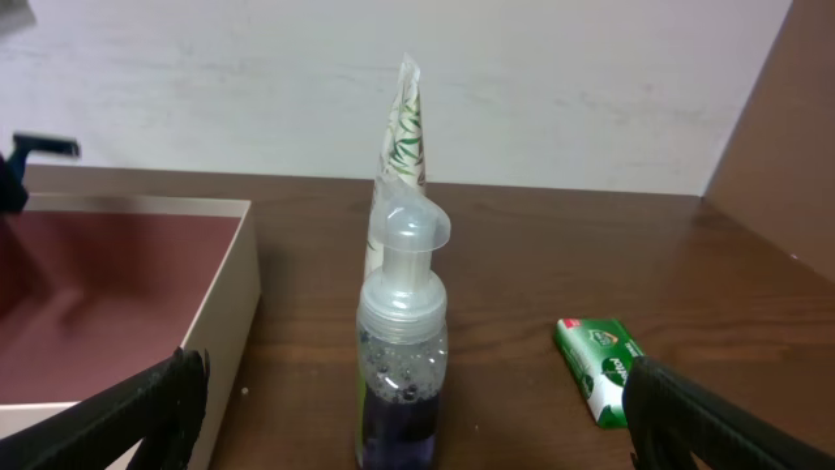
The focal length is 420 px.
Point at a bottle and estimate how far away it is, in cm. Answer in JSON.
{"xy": [401, 312], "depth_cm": 18.4}
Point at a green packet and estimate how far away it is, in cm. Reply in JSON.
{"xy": [595, 344], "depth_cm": 32.0}
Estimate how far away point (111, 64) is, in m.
0.507
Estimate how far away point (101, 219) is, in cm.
32.1
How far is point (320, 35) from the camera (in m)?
0.510
